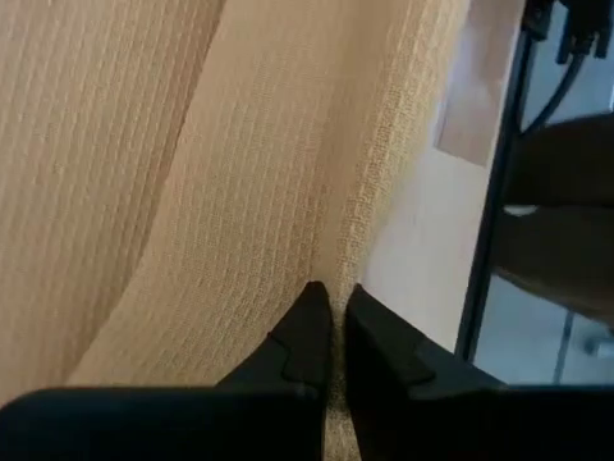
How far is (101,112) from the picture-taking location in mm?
135

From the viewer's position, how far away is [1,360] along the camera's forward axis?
127mm

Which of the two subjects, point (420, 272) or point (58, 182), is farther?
point (420, 272)

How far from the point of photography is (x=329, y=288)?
10.0 centimetres

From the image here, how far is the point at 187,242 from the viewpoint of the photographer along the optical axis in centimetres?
13.9

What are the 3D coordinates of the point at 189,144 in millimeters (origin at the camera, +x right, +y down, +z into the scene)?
(-41, -30, 145)

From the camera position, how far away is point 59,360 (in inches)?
5.32

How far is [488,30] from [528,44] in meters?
0.04

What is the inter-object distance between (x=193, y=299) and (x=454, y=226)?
0.541ft

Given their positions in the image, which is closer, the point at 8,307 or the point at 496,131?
the point at 8,307

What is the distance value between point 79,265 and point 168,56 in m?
0.08

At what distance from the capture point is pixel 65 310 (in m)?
0.14

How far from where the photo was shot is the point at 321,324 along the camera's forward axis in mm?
79

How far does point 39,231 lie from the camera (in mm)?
129

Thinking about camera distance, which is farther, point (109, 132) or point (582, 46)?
point (582, 46)

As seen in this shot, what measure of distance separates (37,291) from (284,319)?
0.313 feet

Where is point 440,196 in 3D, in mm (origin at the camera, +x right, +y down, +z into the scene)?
(74, -19, 233)

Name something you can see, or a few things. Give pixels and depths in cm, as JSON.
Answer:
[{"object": "towel", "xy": [141, 192], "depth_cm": 14.4}]
